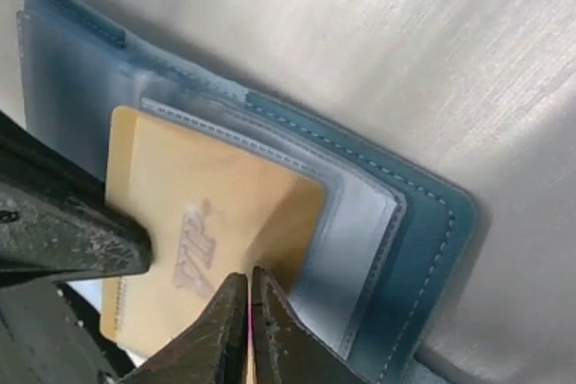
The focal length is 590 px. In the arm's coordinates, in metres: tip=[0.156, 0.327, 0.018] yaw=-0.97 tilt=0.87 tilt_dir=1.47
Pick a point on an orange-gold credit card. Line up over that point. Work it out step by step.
Orange-gold credit card: pixel (224, 210)
Where the gripper would land: (274, 272)
Offset right in the image ≈ -0.006 m
Offset up in the image ≈ 0.019 m
Image right, in the arm's axes = (cos(yaw), sin(yaw)) = (cos(-0.97), sin(-0.97)) = (0.565, -0.825)
Image up, in the arm's axes = (-sin(yaw), cos(yaw)) = (0.825, 0.565)
Move = offset right × image right + offset up × image up = -0.006 × (0.565, -0.825) + 0.019 × (0.825, 0.565) = (0.012, 0.016) m
Goal = tip + move = (0.156, 0.327) + (0.012, 0.016) = (0.168, 0.343) m
Length of the move = √(0.012² + 0.016²) = 0.02000 m
Lined up to begin with (within 0.02 m)? 0.02000 ≥ 0.02, so no
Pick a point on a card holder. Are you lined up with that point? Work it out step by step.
Card holder: pixel (419, 260)
Where the gripper would land: (274, 272)
Offset right in the image ≈ 0.041 m
Offset up in the image ≈ 0.019 m
Image right, in the arm's axes = (cos(yaw), sin(yaw)) = (cos(-0.97), sin(-0.97)) = (0.565, -0.825)
Image up, in the arm's axes = (-sin(yaw), cos(yaw)) = (0.825, 0.565)
Move = offset right × image right + offset up × image up = 0.041 × (0.565, -0.825) + 0.019 × (0.825, 0.565) = (0.039, -0.023) m
Goal = tip + move = (0.156, 0.327) + (0.039, -0.023) = (0.195, 0.304) m
Length of the move = √(0.039² + (-0.023)²) = 0.045 m
Lined up (within 0.02 m)? 0.045 ≥ 0.02, so no
